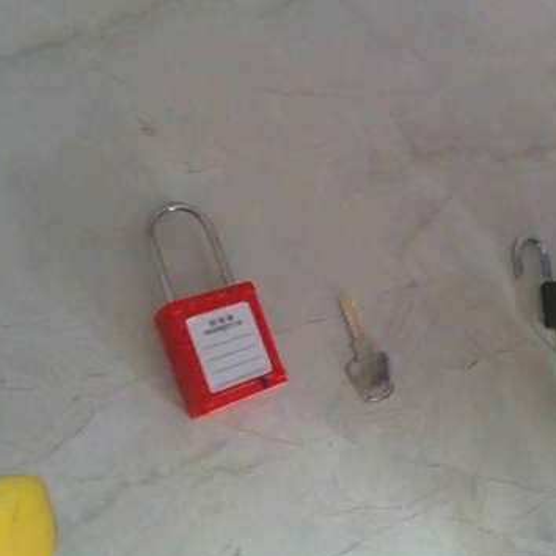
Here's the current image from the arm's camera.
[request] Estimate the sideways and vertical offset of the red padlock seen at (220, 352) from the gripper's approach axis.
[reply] 5.3 centimetres left, then 5.9 centimetres down.
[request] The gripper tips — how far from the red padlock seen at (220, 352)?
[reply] Roughly 15.7 centimetres.
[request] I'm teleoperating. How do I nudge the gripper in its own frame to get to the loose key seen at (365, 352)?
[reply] 0.4 centimetres right, then 9.1 centimetres down, then 18.4 centimetres forward.
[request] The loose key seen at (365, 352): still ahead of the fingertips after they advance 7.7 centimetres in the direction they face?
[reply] Yep.
